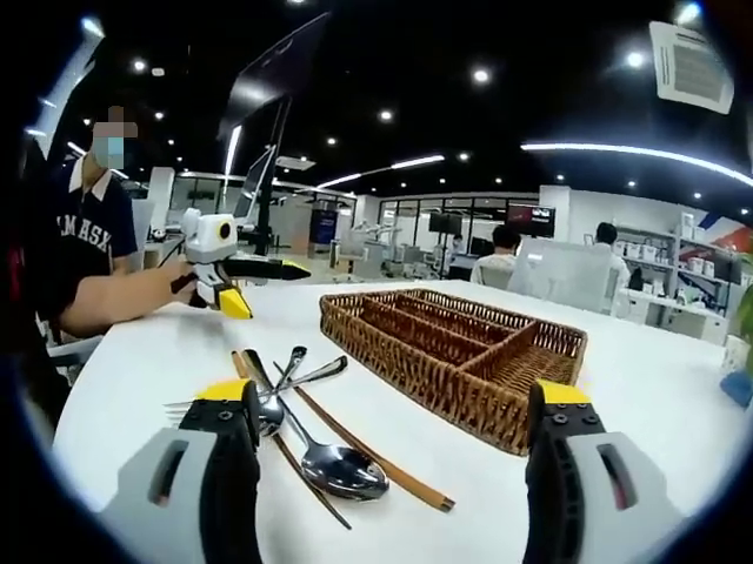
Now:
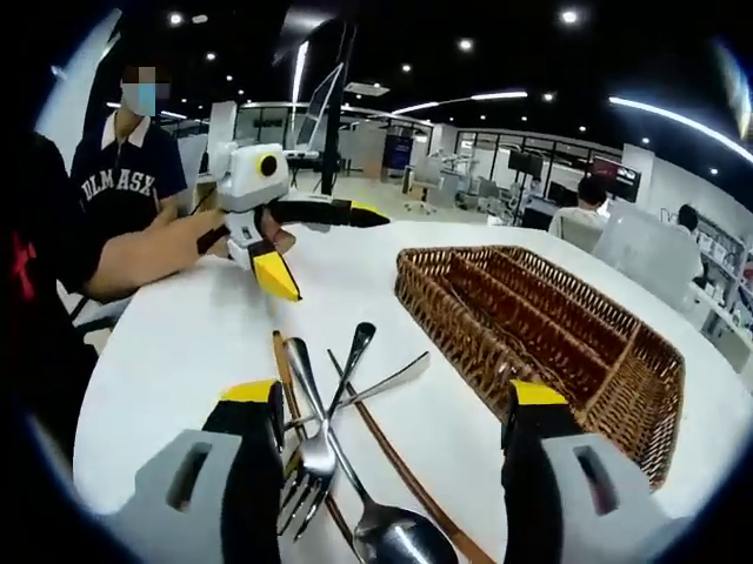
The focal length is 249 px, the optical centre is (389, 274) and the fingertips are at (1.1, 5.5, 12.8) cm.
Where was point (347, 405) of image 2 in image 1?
[289, 387]
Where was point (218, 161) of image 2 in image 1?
[187, 224]
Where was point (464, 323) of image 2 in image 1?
[374, 337]
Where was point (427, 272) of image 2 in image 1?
[344, 311]
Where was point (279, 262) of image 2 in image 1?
[237, 295]
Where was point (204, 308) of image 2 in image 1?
[170, 342]
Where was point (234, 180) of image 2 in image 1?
[201, 239]
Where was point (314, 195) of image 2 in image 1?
[255, 256]
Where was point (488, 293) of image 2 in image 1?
[392, 319]
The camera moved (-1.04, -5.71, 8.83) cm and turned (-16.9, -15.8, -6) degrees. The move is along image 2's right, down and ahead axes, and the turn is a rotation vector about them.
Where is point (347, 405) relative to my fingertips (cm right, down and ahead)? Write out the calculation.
Match in image 1: (289, 387)
Lens distortion: large, but it mostly cancels out here
Corrected for the turn = (289, 387) rotated by (16.9, 15.8, 6) degrees = (361, 296)
Parallax in y = 296 - 405 = -109 px
Pixels from centre = 296 - 274 = 22 px
Depth = (focal length * move down - pixels from centre * move ahead) / parallax = (249 * (-5.71) - 22 * 8.83) / (-109) = (-1421.79 - 194.26) / (-109) = -1616.05 / (-109) = 14.8 cm
Right of the camera: about -2.8 cm
Down from the camera: about 8.7 cm
From the fingertips = (right, down, depth) - fingertips = (-2.8, 8.7, 14.8) - (1.1, 5.5, 12.8) = (-3.9, 3.2, 2.0) cm
If I closed now, would that point be between the fingertips? no
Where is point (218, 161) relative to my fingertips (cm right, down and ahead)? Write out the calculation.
Match in image 1: (187, 224)
Lens distortion: too large to triangulate
Depth: about 18.9 cm
Right of the camera: about -17.5 cm
Down from the camera: about -11.6 cm
From the fingertips = (right, down, depth) - fingertips = (-17.5, -11.6, 18.9) - (1.1, 5.5, 12.8) = (-18.6, -17.1, 6.1) cm
If I closed now, would that point be between the fingertips? no
